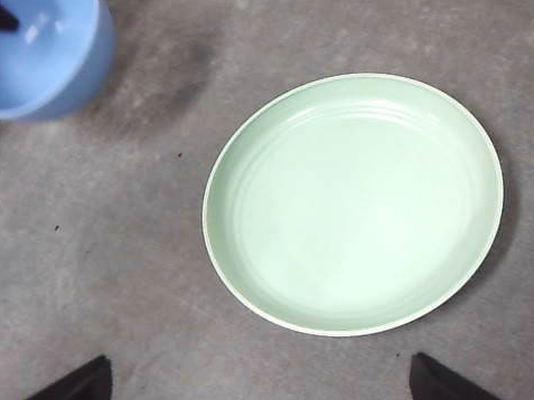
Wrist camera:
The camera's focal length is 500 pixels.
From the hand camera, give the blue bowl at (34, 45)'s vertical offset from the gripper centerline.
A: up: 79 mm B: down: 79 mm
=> A
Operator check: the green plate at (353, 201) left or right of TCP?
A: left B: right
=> B
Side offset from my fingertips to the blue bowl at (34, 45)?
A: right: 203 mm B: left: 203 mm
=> B
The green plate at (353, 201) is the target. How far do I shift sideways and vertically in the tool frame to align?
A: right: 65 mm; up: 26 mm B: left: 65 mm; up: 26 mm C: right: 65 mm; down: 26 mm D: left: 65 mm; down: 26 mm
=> C
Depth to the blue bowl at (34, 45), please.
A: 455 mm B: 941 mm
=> A
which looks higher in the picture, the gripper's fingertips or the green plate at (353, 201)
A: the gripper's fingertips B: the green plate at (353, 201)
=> B
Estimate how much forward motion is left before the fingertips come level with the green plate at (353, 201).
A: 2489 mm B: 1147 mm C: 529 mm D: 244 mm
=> D
